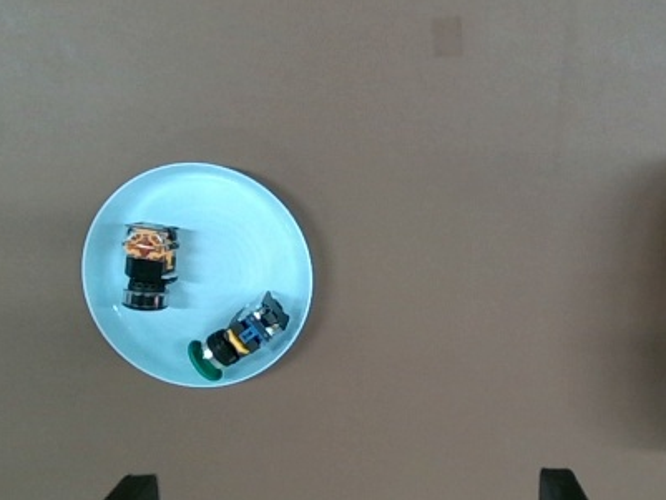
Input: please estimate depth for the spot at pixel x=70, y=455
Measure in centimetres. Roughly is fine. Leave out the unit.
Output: 59
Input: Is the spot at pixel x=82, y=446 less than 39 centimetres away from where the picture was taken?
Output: no
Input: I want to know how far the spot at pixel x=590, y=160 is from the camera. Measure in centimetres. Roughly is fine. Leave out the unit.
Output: 50
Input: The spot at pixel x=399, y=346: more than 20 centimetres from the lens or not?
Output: yes
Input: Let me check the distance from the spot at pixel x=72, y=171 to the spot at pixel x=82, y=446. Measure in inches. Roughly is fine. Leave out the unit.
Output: 9
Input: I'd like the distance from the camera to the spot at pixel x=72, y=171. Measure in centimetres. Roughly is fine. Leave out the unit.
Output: 54
